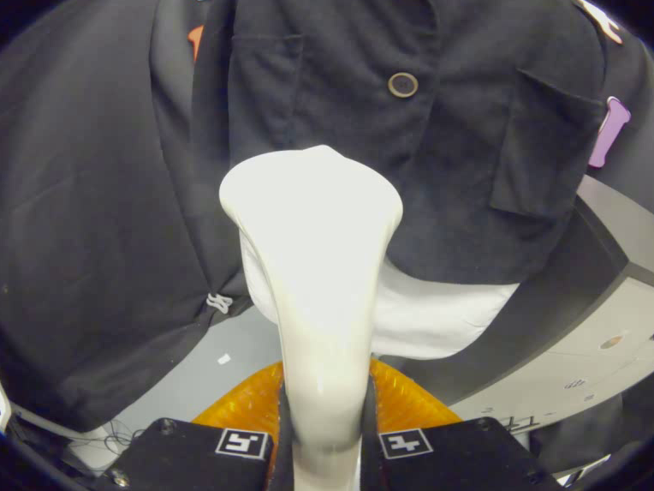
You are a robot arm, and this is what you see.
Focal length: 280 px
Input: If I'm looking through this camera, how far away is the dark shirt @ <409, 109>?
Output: It's roughly 5.9 in from the lens.
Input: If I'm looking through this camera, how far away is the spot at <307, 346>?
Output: It's roughly 4.2 in from the lens.
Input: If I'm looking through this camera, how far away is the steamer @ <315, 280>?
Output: It's roughly 4.6 in from the lens.
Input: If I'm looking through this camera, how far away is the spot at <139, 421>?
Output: It's roughly 23.6 in from the lens.
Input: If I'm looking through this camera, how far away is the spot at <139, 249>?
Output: It's roughly 28.3 in from the lens.
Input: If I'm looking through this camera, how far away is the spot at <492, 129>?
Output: It's roughly 5.4 in from the lens.
